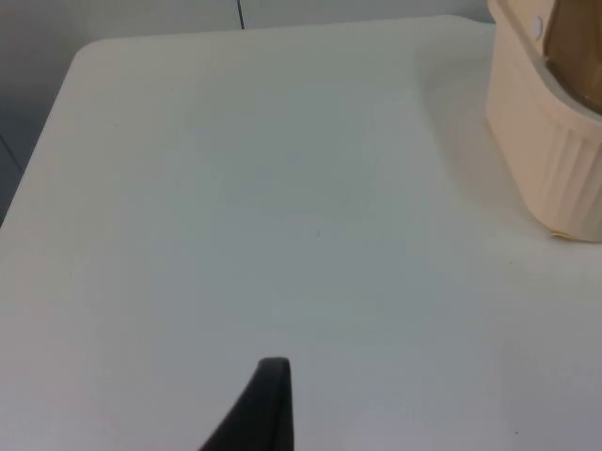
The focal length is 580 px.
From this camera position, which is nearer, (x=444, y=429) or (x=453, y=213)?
(x=444, y=429)

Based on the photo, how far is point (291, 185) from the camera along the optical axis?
0.560 meters

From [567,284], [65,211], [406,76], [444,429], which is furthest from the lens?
[406,76]

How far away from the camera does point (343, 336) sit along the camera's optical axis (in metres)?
0.445

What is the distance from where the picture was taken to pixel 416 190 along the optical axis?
0.546 metres

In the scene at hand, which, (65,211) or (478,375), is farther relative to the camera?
(65,211)

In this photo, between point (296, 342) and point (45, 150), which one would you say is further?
point (45, 150)

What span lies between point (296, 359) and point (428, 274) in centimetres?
13.2

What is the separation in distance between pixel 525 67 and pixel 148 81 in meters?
0.435

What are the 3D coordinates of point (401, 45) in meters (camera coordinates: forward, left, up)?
(0.714, -0.119, 0.235)

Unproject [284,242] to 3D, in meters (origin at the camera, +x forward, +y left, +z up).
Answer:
(0.512, 0.018, -0.006)

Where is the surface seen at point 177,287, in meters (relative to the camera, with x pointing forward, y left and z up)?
(0.487, 0.107, -0.043)

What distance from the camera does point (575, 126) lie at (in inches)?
16.10

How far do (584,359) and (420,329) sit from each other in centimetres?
11.7

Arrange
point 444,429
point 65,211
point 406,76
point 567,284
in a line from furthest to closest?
point 406,76, point 65,211, point 567,284, point 444,429

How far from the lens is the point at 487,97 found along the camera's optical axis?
59.3 cm

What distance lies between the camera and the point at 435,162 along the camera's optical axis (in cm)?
57.0

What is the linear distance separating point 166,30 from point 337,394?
0.557m

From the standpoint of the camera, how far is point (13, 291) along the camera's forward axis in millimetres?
495

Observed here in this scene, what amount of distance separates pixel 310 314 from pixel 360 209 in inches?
4.89

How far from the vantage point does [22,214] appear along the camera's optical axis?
557 millimetres

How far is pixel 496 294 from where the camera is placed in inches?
18.21

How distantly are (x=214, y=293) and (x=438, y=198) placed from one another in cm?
22.3
